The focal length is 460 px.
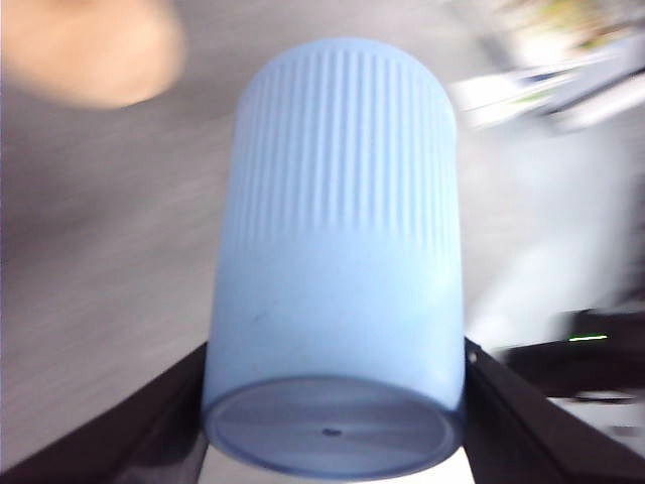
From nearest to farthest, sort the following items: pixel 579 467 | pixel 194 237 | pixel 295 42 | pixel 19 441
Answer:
pixel 579 467, pixel 19 441, pixel 194 237, pixel 295 42

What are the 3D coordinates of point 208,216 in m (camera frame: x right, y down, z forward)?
(-0.099, -0.020, 0.356)

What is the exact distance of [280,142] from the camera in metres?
0.10

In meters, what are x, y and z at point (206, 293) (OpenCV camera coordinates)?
(-0.093, 0.038, 0.331)

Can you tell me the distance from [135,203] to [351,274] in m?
0.27

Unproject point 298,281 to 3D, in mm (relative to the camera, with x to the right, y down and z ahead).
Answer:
(-7, 7, 85)

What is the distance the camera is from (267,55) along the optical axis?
1.586 ft

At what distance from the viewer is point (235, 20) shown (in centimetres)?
46.7

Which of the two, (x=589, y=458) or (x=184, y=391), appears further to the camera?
(x=184, y=391)

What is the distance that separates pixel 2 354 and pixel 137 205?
0.12m

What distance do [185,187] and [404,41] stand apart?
57.0 centimetres

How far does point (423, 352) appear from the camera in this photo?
0.277ft

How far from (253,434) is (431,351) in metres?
0.04

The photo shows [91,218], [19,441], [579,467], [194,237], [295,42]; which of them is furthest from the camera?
[295,42]

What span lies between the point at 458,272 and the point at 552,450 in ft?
0.13

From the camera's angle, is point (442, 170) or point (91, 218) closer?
point (442, 170)

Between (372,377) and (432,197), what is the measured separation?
0.141ft

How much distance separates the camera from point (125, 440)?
7.8 centimetres

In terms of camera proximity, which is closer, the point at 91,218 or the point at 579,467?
the point at 579,467

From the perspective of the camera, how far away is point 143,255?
1.009 feet

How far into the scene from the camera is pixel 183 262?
1.073 ft

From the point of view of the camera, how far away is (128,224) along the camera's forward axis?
308 mm

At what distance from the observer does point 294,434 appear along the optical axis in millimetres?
95
